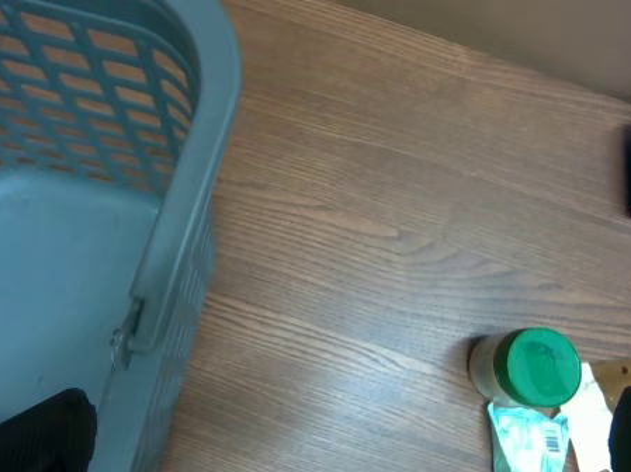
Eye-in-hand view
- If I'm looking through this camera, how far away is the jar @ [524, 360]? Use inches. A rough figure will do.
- approximately 15 inches
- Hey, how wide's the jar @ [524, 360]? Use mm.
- approximately 61 millimeters
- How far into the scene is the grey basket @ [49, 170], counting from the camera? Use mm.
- approximately 419 millimeters
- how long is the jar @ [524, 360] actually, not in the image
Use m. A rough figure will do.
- approximately 0.10 meters
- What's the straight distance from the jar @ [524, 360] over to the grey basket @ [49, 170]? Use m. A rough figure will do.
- approximately 0.45 meters
